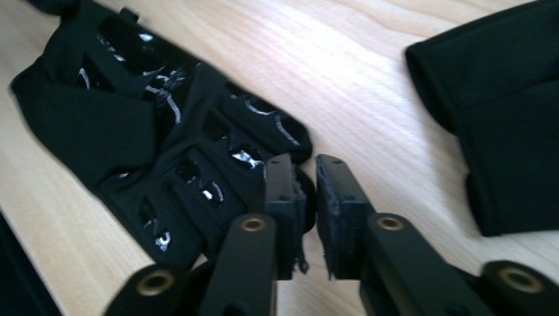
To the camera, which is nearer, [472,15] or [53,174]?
[472,15]

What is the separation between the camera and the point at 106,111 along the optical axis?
153 mm

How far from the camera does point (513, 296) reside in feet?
0.164

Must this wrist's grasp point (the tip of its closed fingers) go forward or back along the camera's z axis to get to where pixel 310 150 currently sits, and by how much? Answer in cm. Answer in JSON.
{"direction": "forward", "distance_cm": 2.6}

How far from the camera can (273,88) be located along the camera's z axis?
0.160 meters

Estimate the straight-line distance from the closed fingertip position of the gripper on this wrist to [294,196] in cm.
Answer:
3.5

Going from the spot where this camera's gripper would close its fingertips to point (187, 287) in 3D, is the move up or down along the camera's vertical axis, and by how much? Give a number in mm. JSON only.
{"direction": "down", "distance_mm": 19}

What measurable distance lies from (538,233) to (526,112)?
50 mm

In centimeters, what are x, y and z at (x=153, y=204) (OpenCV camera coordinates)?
(-6.2, 2.3, 14.1)

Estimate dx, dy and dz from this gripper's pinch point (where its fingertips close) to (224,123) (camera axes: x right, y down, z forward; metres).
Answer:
(-0.036, -0.024, 0.029)

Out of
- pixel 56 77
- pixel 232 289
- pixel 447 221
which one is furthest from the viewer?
pixel 56 77

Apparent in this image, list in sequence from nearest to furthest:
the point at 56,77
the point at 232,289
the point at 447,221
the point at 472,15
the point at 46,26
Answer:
the point at 232,289, the point at 447,221, the point at 472,15, the point at 56,77, the point at 46,26

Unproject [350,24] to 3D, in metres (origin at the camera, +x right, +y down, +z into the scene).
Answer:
(0.040, -0.075, 0.160)

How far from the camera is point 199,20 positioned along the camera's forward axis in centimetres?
18.4

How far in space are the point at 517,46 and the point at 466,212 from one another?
0.078 meters

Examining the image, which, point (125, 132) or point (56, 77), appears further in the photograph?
point (56, 77)

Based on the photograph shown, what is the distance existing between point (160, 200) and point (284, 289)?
2.86 inches

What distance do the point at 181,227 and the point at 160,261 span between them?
1.8 cm

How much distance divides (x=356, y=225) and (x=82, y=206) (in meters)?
0.163

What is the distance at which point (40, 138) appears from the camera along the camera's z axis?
0.172 metres

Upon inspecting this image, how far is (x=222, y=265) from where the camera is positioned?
0.185 feet

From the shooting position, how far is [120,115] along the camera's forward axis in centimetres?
15.1

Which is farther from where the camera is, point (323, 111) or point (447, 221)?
point (323, 111)

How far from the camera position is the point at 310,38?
0.163 meters

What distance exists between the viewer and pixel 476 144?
0.120m

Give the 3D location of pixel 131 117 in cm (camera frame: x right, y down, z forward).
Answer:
(-7.8, -2.1, 15.0)

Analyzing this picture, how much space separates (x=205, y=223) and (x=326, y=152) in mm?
68
